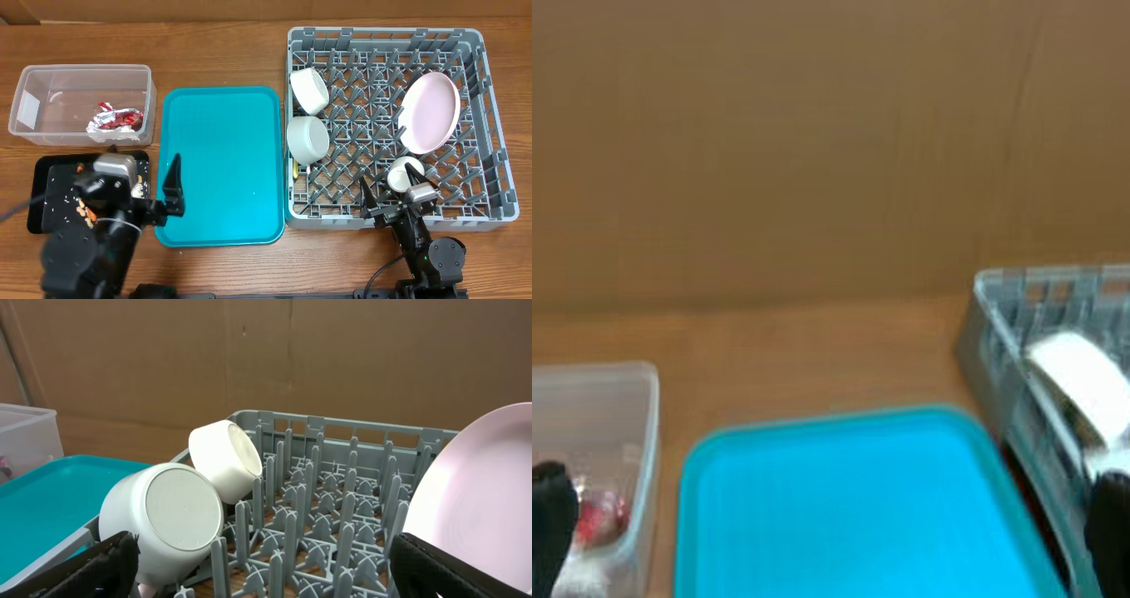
(1) In the approach direction, what's the distance between the fingertips and the plate at 473,506?
Solution: 0.132 m
(2) distance left right from fingers to the plate at 473,506?
Solution: Right: 0.194 m
